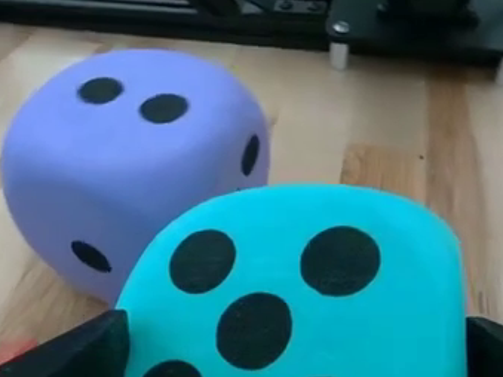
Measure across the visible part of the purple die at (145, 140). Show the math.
True span ≈ 10.0 cm
Opposite edges: (23, 235), (231, 74)
Span in the image = √((231 − 23)² + (235 − 74)²) = 263 px
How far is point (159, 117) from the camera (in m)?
0.164
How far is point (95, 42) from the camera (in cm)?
35.9
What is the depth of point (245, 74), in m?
0.324
